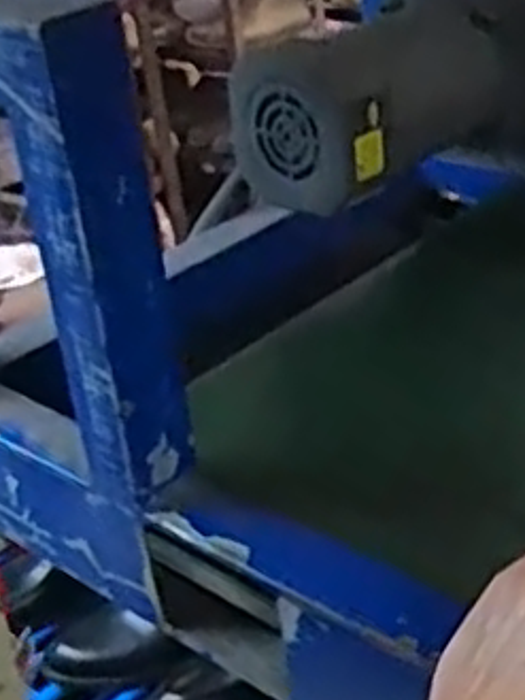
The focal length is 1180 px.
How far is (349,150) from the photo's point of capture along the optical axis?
720mm

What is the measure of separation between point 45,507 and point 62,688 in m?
0.50

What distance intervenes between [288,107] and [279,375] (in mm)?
169

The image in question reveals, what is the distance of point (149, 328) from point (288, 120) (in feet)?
0.80

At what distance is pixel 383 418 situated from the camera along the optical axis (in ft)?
2.26

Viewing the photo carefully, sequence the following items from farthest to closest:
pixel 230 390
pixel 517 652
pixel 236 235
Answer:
1. pixel 236 235
2. pixel 230 390
3. pixel 517 652

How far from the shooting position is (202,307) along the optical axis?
818mm

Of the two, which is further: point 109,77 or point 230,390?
point 230,390

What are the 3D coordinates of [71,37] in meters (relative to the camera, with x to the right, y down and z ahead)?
(-0.077, -0.127, 0.485)

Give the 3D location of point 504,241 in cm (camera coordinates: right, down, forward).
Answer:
(16.8, -7.5, 81.1)

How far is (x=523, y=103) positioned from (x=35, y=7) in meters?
0.45

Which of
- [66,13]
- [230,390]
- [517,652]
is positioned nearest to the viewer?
[517,652]

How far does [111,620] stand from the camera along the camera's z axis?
1096mm

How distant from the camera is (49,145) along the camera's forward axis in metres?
0.49

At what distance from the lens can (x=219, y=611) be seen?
0.59 m

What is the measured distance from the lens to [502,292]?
76.8 centimetres

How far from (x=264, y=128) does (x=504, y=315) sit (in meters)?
0.19

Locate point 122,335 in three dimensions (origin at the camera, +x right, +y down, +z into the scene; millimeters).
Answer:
(-63, -7, 535)

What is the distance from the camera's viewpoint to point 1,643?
0.78 meters

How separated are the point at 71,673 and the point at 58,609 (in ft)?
0.31

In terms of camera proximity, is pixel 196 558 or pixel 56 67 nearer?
pixel 56 67

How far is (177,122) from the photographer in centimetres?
240.8
